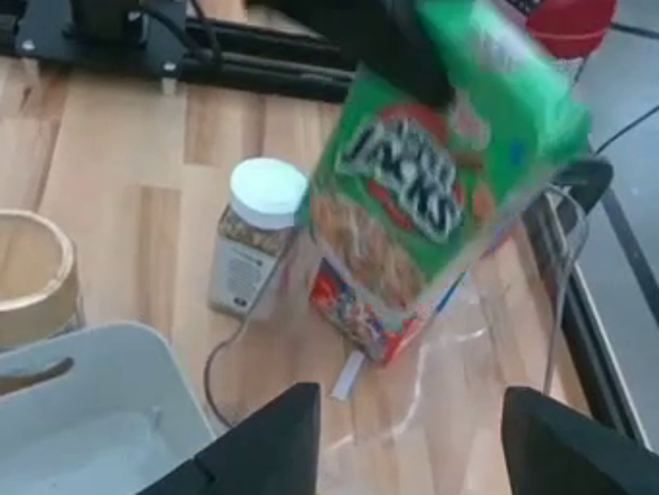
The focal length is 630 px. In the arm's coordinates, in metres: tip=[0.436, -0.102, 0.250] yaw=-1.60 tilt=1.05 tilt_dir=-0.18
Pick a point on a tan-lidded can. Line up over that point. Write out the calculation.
Tan-lidded can: pixel (4, 260)
Going straight down, the gripper lands: below the image
Offset right in the image ~ -0.139 m
Offset up in the image ~ 0.134 m
Image right, in the arm's axes = (cos(yaw), sin(yaw)) = (cos(-1.60), sin(-1.60)) = (-0.029, -1.000)
Image up, in the arm's axes = (-sin(yaw), cos(yaw)) = (1.000, -0.029)
Move = offset right * image right + offset up * image up = -0.139 * (-0.029, -1.000) + 0.134 * (1.000, -0.029) = (0.138, 0.135) m
Target = tip + move = (0.436, -0.102) + (0.138, 0.135) = (0.574, 0.033) m
Length of the move = sqrt(0.138**2 + 0.135**2) = 0.193 m
Lined up before moving (within 0.02 m)? 0.193 >= 0.02, so no
